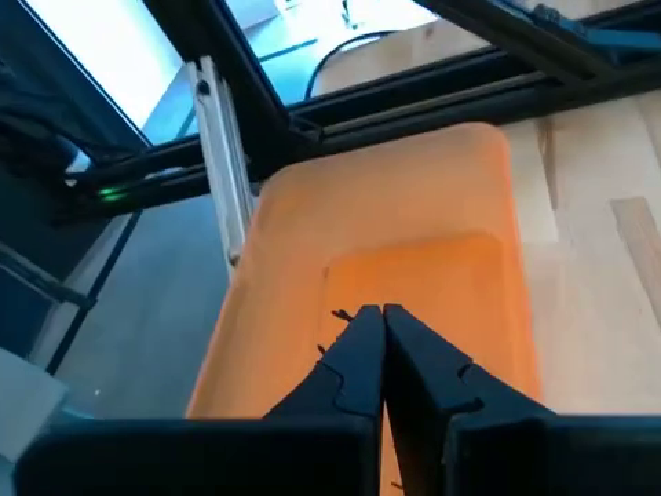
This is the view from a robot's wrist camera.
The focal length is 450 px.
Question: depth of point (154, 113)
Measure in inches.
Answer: 94.7 in

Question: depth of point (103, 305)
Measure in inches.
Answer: 68.7 in

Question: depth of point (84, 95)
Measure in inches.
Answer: 78.4 in

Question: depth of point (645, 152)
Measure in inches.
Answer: 9.5 in

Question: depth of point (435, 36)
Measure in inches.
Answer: 16.3 in

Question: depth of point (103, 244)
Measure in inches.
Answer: 79.7 in

